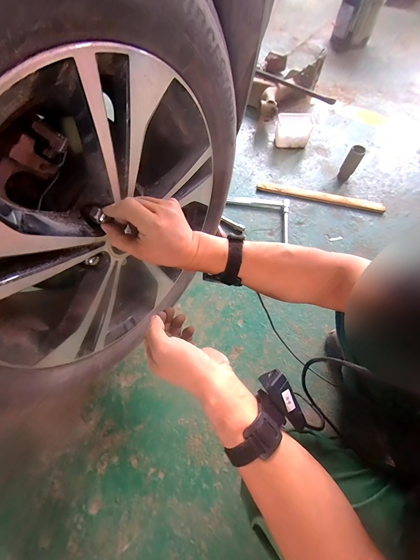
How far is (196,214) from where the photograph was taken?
20.14 inches

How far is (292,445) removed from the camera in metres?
0.279

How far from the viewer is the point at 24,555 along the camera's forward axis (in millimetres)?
515

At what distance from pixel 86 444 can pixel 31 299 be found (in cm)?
42.3

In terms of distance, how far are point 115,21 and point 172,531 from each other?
2.707 ft

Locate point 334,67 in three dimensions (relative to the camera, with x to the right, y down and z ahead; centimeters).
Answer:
(74.1, -127.1, 146.8)

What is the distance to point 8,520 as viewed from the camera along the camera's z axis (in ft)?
1.771

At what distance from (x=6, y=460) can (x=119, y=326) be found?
465mm

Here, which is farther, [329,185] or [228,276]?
[329,185]

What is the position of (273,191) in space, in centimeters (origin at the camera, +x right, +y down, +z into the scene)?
(25.9, -36.2, 100.1)

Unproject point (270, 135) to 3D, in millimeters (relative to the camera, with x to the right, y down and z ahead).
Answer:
(294, -705, 1199)

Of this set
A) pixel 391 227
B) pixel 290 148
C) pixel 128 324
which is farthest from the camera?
pixel 290 148

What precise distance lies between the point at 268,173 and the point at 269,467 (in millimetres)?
1061

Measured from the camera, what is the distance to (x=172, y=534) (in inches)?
20.78

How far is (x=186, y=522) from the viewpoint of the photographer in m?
0.538

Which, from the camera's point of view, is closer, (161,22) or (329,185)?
(161,22)

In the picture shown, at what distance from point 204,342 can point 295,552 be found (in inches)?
20.08

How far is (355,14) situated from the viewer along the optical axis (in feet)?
4.818

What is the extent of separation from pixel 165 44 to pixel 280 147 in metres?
1.040

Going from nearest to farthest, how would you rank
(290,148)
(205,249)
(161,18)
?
(161,18) → (205,249) → (290,148)

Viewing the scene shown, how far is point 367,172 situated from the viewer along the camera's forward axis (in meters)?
1.102

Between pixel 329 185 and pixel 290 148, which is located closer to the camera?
pixel 329 185

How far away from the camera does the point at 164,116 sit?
0.351 metres
